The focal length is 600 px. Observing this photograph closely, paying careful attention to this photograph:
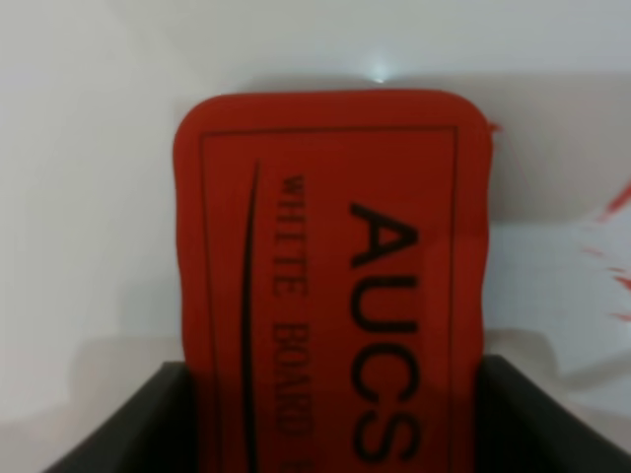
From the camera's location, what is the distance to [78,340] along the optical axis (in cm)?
13.5

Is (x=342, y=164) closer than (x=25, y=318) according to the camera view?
Yes

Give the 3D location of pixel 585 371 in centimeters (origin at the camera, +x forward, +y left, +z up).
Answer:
(13.9, -6.1, -3.1)

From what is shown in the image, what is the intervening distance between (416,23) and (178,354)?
0.287 ft

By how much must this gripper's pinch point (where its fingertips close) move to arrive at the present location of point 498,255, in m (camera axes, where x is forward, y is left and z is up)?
(0.012, -0.037, 0.026)

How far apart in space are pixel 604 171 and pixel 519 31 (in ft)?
0.114

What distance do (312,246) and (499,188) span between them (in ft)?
0.151

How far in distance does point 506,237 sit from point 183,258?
6.9 cm

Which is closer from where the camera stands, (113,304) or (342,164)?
(342,164)

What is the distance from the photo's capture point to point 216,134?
10.5 cm

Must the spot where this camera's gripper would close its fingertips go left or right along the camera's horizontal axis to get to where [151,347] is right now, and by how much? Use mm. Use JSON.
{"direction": "left", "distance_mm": 40}

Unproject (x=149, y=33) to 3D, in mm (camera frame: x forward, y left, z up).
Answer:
(120, 33, 40)

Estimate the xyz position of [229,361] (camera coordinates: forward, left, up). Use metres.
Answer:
(0.111, 0.016, -0.023)

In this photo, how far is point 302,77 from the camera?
0.122 metres

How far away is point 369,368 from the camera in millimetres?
111

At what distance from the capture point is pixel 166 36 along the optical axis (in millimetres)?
120

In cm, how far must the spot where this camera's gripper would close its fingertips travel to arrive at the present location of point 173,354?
3.9

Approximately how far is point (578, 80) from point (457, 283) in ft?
0.166

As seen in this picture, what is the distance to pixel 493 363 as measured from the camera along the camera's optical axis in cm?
11.1

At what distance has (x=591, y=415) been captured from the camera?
5.60 inches

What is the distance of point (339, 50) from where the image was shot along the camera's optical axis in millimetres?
121

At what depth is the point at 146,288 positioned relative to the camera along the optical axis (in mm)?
133

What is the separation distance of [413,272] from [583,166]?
48 mm

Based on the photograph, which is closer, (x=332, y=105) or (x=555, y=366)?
(x=332, y=105)
